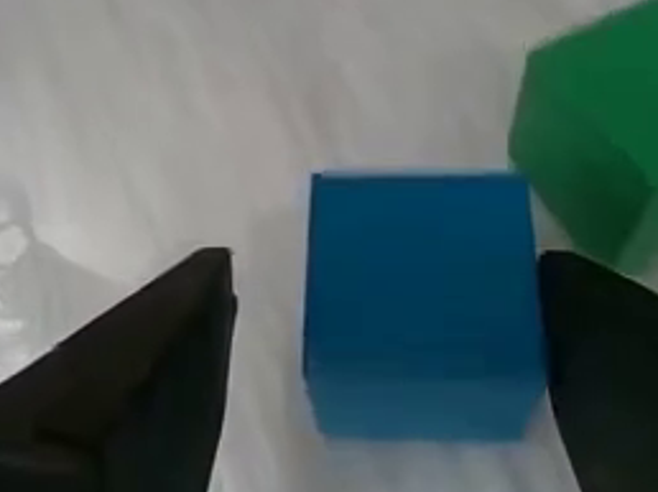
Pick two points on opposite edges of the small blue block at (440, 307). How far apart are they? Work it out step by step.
True size ≈ 2.9 cm
Opposite edges: (304, 307), (539, 307)
Apparent size = 539 - 304 = 235 px
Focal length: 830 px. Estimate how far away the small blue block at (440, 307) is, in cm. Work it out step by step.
Distance from the camera = focal length · true size / apparent size = 830 · 2.9 / 235 = 10.2 cm
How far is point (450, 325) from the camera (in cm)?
10.0
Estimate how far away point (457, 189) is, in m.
0.11
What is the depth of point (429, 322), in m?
0.10
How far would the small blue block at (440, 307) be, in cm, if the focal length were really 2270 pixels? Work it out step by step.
Distance from the camera = focal length · true size / apparent size = 2270 · 2.9 / 235 = 28.0 cm
